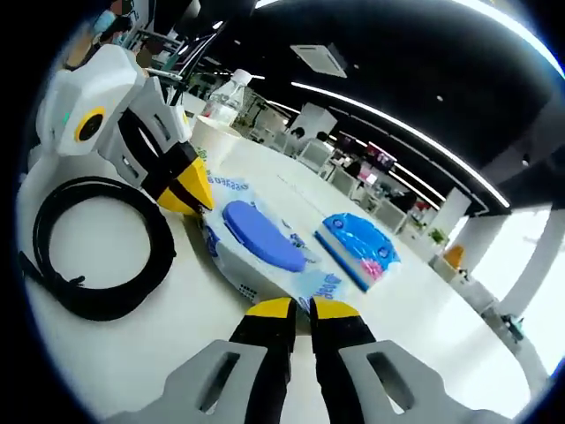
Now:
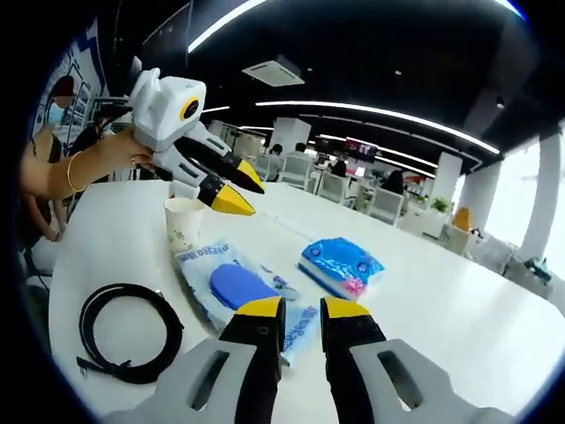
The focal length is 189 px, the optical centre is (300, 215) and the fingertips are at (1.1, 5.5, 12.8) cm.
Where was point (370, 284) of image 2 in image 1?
[389, 270]
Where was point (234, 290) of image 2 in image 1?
[251, 229]
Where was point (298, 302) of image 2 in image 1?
[319, 265]
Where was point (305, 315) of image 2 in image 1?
[328, 281]
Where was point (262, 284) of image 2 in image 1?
[280, 236]
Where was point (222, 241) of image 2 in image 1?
[241, 180]
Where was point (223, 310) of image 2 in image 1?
[237, 245]
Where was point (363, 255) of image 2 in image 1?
[386, 241]
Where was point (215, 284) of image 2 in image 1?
[230, 216]
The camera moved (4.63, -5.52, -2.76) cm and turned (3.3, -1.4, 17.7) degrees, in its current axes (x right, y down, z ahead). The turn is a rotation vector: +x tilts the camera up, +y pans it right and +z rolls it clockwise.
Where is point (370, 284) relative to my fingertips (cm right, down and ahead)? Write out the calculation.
Match in image 1: (389, 270)
Lens distortion: too large to triangulate
Depth ≈ 27.3 cm
Right of the camera ≈ 11.0 cm
Down from the camera ≈ 10.9 cm
From the fingertips = (right, down, depth) − fingertips = (11.0, 10.9, 27.3) − (1.1, 5.5, 12.8) = (9.9, 5.4, 14.5) cm
Is that point where the fingertips would close? no
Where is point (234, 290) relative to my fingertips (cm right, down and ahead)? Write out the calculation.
Match in image 1: (251, 229)
Lens distortion: too large to triangulate
Depth ≈ 20.7 cm
Right of the camera ≈ -8.1 cm
Down from the camera ≈ 9.1 cm
From the fingertips = (right, down, depth) − fingertips = (-8.1, 9.1, 20.7) − (1.1, 5.5, 12.8) = (-9.2, 3.6, 7.9) cm
Is that point where the fingertips would close? no
